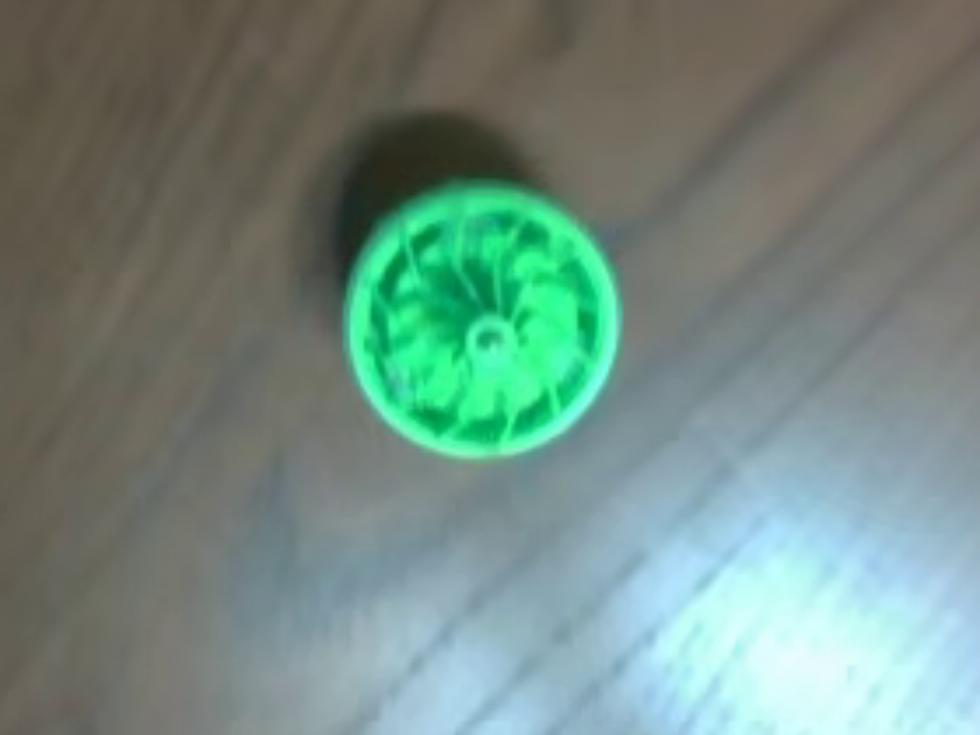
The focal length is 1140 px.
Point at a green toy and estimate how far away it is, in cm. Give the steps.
Pixel: (481, 292)
Edge pixels: (483, 183), (483, 456)
Apparent size = 456 − 183 = 273 px
Actual size ≈ 5.1 cm
Depth = focal length × actual size / apparent size = 1140 × 5.1 / 273 = 21.3 cm
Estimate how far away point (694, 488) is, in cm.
25.3
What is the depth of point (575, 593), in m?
0.26
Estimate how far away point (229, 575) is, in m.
0.25
